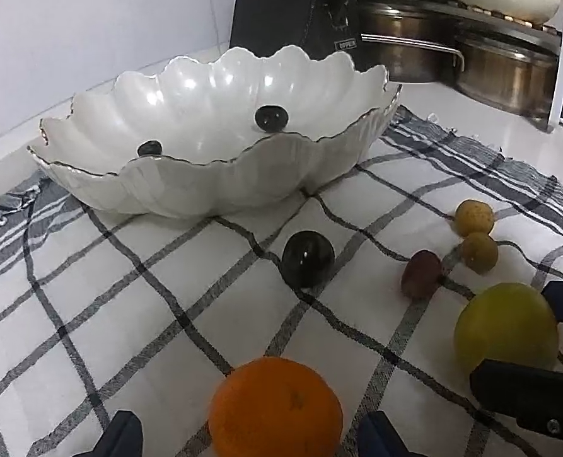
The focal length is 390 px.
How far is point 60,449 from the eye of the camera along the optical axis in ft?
0.419

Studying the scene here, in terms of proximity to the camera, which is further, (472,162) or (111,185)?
(472,162)

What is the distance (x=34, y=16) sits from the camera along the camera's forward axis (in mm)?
295

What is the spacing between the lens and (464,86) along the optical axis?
475 mm

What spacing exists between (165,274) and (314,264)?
8.6cm

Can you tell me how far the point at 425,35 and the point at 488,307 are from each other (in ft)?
1.517

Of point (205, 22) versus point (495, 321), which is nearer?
point (495, 321)

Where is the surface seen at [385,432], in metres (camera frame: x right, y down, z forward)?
(0.030, 0.054, 0.093)

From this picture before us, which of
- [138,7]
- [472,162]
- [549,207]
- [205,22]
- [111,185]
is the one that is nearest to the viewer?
[111,185]

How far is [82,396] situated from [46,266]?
119 millimetres

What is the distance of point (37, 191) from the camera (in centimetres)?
31.5

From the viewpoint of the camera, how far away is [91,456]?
74 mm

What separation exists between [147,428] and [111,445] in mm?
66

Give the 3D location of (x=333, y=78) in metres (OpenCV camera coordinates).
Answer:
(0.050, -0.144, 0.348)

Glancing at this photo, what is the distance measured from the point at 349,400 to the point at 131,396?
0.096 metres

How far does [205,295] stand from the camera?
0.198 meters

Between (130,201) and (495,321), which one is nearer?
(495,321)

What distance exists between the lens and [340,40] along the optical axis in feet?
1.285

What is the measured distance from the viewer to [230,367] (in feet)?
0.530

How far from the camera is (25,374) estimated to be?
16.0 centimetres

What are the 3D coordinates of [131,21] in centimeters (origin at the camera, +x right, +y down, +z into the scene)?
(-16.4, -25.3, 38.6)

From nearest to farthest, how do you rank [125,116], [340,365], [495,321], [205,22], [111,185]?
[495,321]
[340,365]
[111,185]
[125,116]
[205,22]

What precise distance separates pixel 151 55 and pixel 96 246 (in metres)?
0.294
